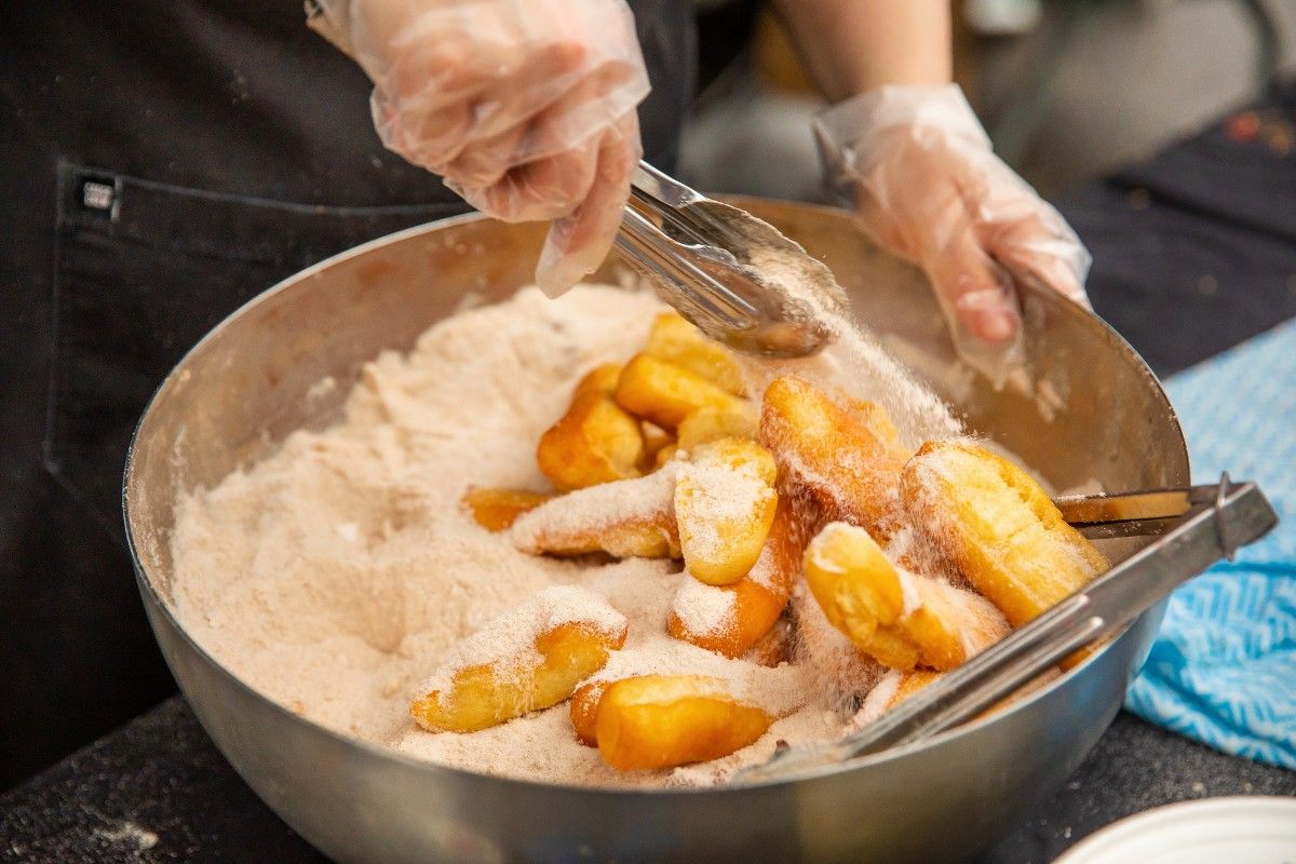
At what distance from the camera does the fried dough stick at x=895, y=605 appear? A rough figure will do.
Around 0.66 meters.
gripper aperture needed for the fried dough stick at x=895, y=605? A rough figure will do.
Around 0.03 meters.
